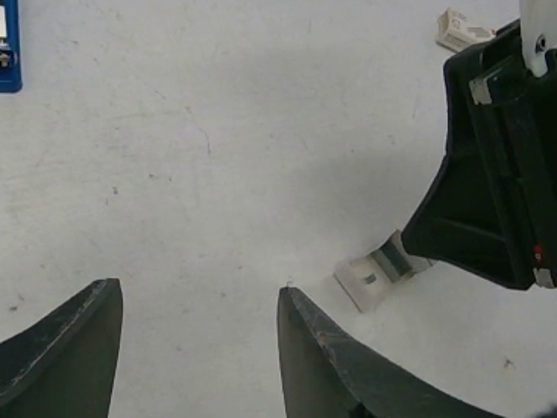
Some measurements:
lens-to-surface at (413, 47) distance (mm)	489
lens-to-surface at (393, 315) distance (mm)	362
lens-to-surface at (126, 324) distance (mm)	293
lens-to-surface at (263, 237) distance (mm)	350
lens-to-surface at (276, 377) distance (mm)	313
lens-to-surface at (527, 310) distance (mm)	408
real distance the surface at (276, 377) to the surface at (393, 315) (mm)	88
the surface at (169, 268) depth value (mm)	317
